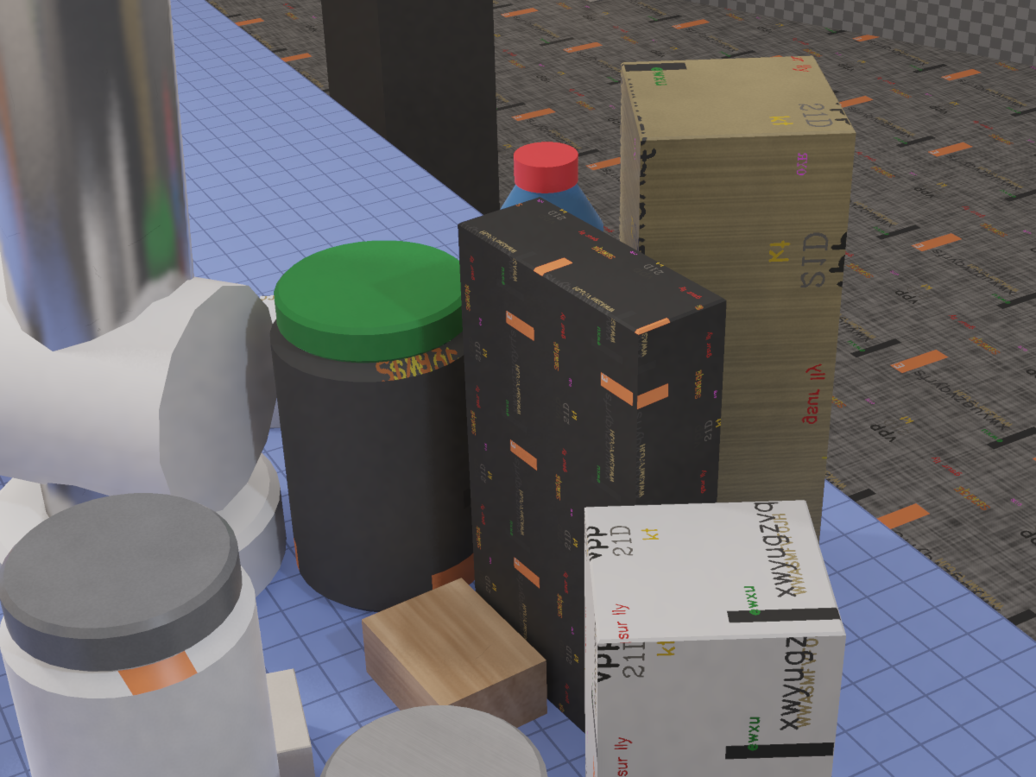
The estimated depth of the box seen at x=576, y=410 from the camera is 20.8 in.
Relative to the camera, the jar seen at x=375, y=420 sits at a depth of 23.9 in.
Comparing the block seen at x=455, y=656 with pixel x=255, y=205, the object at greater depth is pixel x=255, y=205.
Pixel x=161, y=338 sits 23.4 in from the camera.
In this image, the depth of pixel x=650, y=184 is roughly 21.3 in.
Pixel x=887, y=503 sits 74.6 in from the camera.
Between the box seen at x=576, y=410 and pixel x=650, y=184, the distance is 3.2 in.
